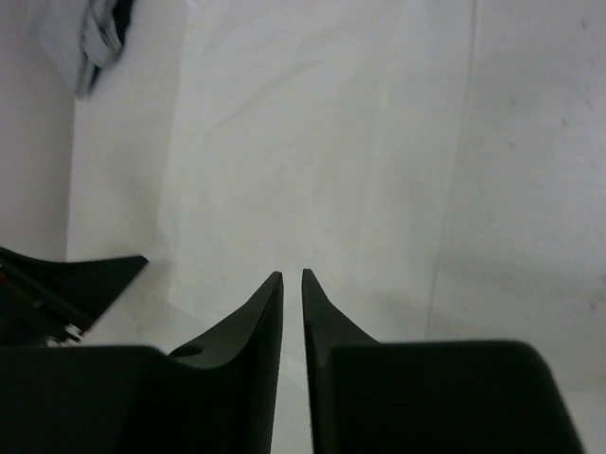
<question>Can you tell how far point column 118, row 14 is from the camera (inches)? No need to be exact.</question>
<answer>19 inches</answer>
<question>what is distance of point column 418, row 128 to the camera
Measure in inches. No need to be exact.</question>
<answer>9 inches</answer>
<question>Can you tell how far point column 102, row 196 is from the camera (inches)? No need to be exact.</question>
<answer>21 inches</answer>
